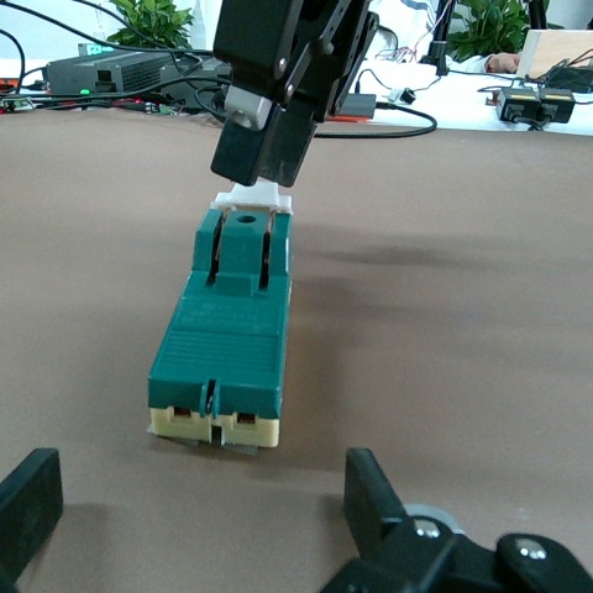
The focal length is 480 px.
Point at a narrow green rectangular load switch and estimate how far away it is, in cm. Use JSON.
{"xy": [216, 377], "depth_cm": 15.5}
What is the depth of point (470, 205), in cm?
36.6
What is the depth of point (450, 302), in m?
0.247
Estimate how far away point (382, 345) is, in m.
0.216
